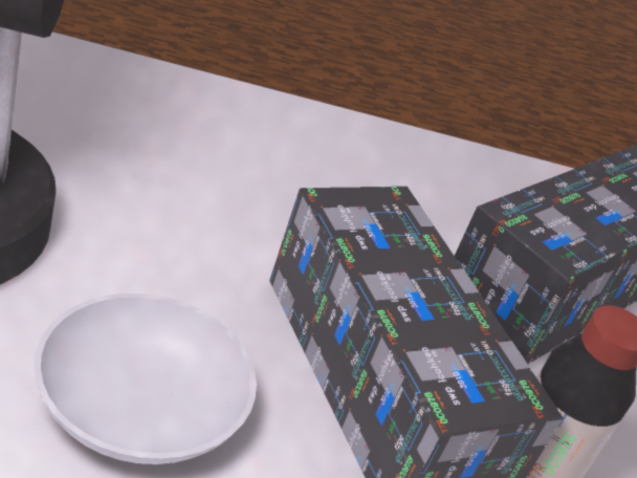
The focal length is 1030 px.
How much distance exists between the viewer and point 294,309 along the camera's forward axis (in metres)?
0.58

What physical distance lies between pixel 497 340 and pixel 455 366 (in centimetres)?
3.5

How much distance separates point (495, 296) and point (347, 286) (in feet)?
0.41

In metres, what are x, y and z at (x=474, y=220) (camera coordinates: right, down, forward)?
(0.091, -0.011, 0.606)

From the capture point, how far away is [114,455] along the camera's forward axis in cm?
46.0

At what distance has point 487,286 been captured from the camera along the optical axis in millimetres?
611

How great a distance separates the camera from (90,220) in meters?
0.61

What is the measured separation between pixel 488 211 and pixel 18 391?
0.911ft

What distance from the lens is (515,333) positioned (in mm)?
605

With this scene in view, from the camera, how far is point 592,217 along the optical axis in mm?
625

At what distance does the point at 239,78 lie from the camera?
2.43 meters

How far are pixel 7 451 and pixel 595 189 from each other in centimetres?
38.7

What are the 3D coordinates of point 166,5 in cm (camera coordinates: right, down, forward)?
(-38.2, -58.5, 260.3)

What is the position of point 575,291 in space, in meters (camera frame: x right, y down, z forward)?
(0.148, 0.030, 0.590)

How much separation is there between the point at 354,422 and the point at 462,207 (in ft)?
0.83

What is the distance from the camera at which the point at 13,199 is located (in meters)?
0.55

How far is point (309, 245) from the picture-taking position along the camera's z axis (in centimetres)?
56.2
